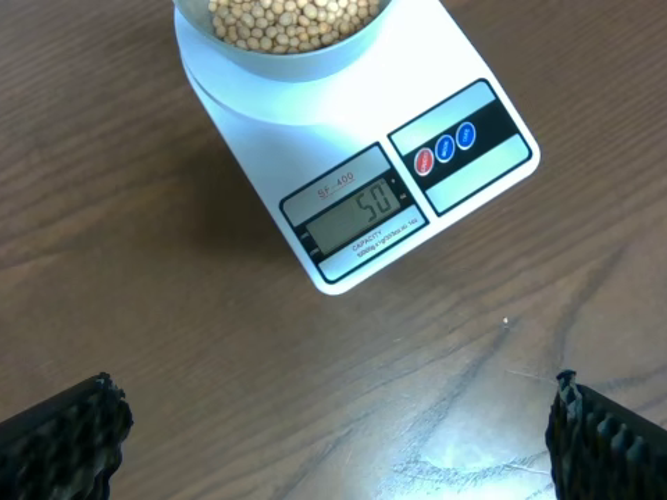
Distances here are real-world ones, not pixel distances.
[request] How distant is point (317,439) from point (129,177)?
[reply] About 19.5 centimetres.
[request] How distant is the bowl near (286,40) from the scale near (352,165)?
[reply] About 7.3 centimetres.
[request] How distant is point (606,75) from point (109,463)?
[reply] About 32.5 centimetres.
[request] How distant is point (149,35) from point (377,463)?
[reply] About 30.2 centimetres.
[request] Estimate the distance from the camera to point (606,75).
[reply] Somewhere near 27.8 centimetres.
